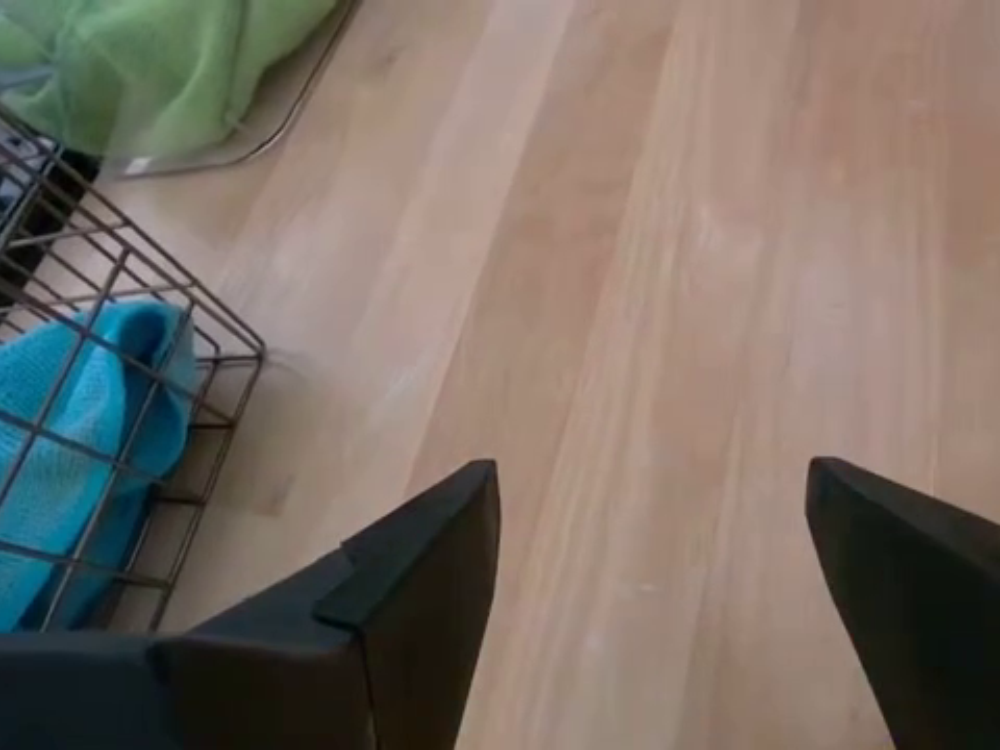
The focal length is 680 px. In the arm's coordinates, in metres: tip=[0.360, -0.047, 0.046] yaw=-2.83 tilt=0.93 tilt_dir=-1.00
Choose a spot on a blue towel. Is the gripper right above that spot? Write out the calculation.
Blue towel: pixel (7, 373)
Going straight down, the gripper lands at: (717, 587)
Error right in the picture ≈ -0.191 m
Error up in the picture ≈ 0.062 m
Picture right, in the arm's axes = (cos(yaw), sin(yaw)) = (cos(-2.83), sin(-2.83)) = (-0.952, -0.307)
Picture up, in the arm's axes = (-sin(yaw), cos(yaw)) = (0.307, -0.952)
Move = error right · picture right + error up · picture up = -0.191 · (-0.952, -0.307) + 0.062 · (0.307, -0.952) = (0.201, 0.000) m
New position = tip + move = (0.360, -0.047) + (0.201, 0.000) = (0.561, -0.047) m
Length of the move = √(0.201² + 0.000²) = 0.201 m
Lined up (within 0.02 m)? 0.201 ≥ 0.02, so no
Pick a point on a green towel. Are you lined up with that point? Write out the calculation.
Green towel: pixel (155, 63)
Going straight down, the gripper lands at: (717, 587)
Error right in the picture ≈ -0.235 m
Error up in the picture ≈ 0.252 m
Picture right, in the arm's axes = (cos(yaw), sin(yaw)) = (cos(-2.83), sin(-2.83)) = (-0.952, -0.307)
Picture up, in the arm's axes = (-sin(yaw), cos(yaw)) = (0.307, -0.952)
Move = error right · picture right + error up · picture up = -0.235 · (-0.952, -0.307) + 0.252 · (0.307, -0.952) = (0.301, -0.168) m
New position = tip + move = (0.360, -0.047) + (0.301, -0.168) = (0.661, -0.215) m
Length of the move = √(0.301² + (-0.168)²) = 0.345 m
Lined up (within 0.02 m)? 0.345 ≥ 0.02, so no
